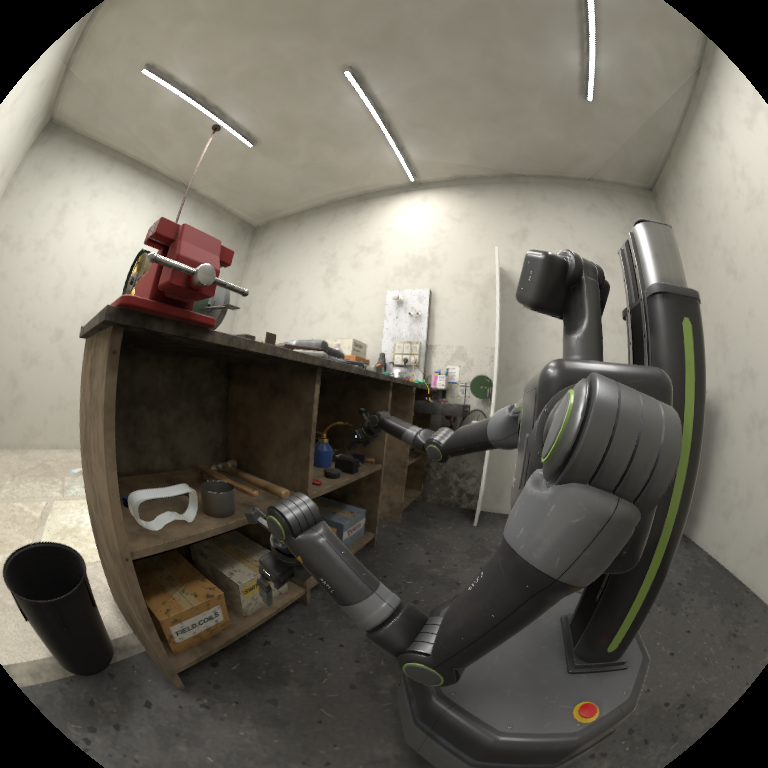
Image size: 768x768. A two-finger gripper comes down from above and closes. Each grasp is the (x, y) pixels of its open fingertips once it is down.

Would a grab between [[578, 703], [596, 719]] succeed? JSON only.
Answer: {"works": true}

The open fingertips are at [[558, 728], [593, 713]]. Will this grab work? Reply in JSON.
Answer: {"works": false, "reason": "finger_hits_object"}

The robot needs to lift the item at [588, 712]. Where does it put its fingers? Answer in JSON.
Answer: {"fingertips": [[573, 713], [600, 708]]}

